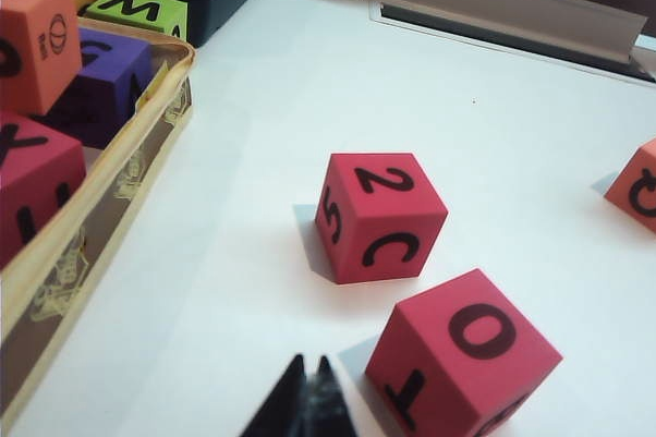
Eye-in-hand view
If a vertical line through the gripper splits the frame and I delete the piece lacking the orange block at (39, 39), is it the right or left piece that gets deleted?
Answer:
right
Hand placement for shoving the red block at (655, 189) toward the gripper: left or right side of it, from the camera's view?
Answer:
right
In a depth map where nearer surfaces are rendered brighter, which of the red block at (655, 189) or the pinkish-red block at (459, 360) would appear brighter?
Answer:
the pinkish-red block
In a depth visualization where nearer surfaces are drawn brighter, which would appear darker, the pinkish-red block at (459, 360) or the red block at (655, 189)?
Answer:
the red block
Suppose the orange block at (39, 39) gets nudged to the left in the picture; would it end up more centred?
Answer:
no
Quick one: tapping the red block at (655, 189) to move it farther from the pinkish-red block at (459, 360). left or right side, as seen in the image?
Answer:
left
